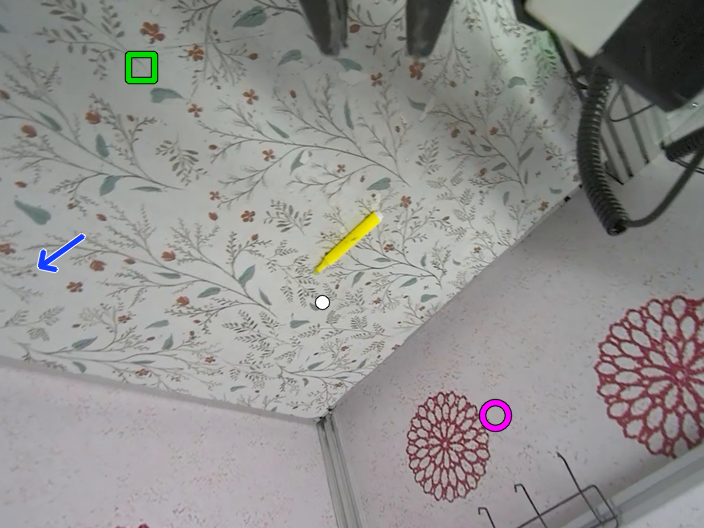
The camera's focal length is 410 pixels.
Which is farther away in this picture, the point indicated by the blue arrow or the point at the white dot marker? The point at the white dot marker.
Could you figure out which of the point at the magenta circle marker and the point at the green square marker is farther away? The point at the magenta circle marker.
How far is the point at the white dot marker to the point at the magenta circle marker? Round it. 13 inches.
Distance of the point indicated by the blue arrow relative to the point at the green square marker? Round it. 10 inches.
